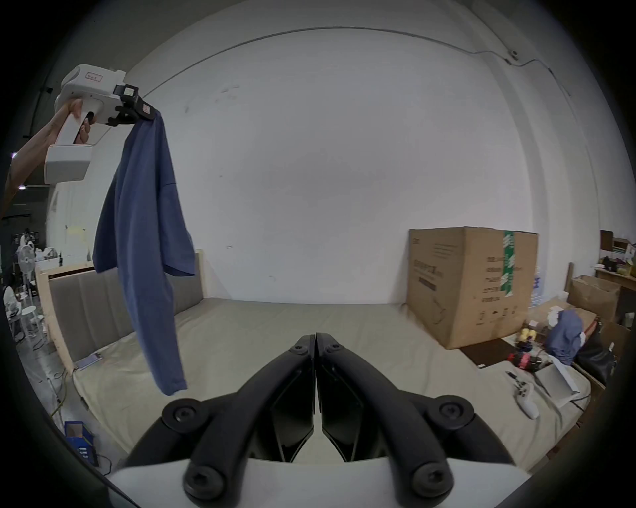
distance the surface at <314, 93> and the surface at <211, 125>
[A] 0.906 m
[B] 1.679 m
A
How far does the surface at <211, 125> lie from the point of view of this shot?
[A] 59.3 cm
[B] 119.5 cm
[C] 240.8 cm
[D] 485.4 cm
B
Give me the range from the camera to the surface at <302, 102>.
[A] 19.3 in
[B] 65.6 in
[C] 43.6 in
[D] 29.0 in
C
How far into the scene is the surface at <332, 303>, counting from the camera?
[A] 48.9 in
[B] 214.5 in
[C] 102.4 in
A
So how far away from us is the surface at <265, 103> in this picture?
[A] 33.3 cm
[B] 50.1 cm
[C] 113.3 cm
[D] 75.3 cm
C
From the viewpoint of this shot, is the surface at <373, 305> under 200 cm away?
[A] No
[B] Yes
B
